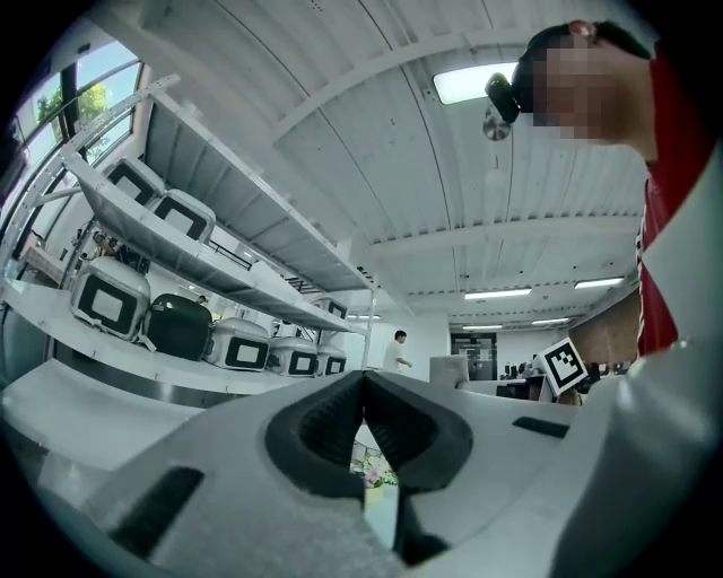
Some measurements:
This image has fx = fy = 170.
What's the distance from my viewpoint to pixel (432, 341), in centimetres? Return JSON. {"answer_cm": 474.2}
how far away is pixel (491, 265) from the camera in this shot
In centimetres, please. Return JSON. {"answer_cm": 262.8}
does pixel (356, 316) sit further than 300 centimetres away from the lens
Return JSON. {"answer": true}
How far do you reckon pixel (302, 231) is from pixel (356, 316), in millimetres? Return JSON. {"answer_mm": 5104}
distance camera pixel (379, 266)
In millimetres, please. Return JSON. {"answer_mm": 3106}
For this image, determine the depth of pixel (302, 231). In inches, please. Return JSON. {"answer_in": 39.5}
